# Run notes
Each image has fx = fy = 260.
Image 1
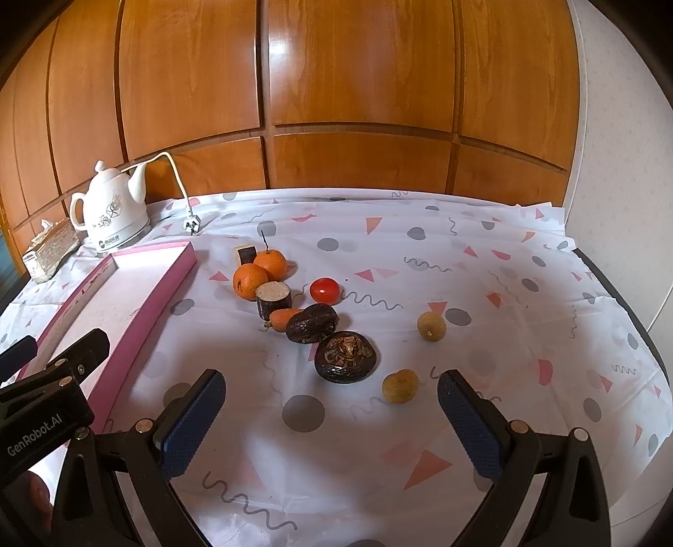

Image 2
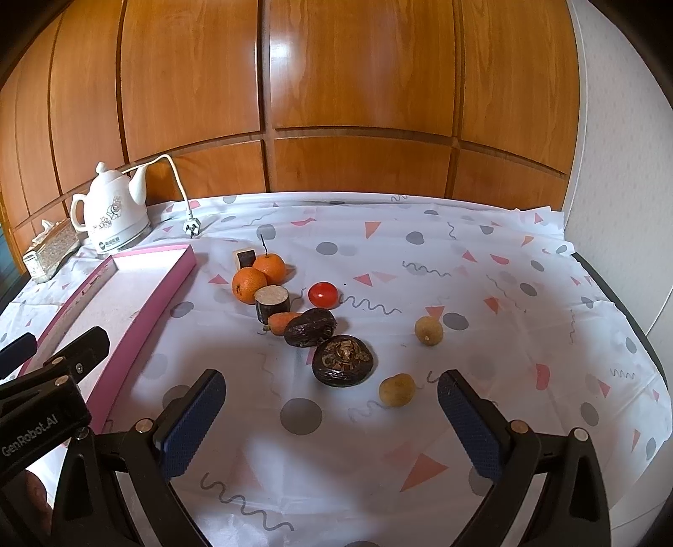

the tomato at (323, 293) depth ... 10.4 inches
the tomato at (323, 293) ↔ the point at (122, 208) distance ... 17.5 inches
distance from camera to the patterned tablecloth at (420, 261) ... 13.8 inches
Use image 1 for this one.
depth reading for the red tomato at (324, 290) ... 10.3 inches
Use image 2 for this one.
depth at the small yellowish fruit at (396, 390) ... 6.8 inches
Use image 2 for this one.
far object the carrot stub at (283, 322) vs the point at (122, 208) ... the point at (122, 208)
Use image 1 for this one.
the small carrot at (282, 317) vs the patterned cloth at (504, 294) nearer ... the small carrot
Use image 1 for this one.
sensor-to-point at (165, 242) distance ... 13.6 inches
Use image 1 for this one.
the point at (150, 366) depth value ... 7.6 inches
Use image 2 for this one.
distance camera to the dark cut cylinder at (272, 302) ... 9.5 inches
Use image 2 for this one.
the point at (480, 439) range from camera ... 2.5 inches
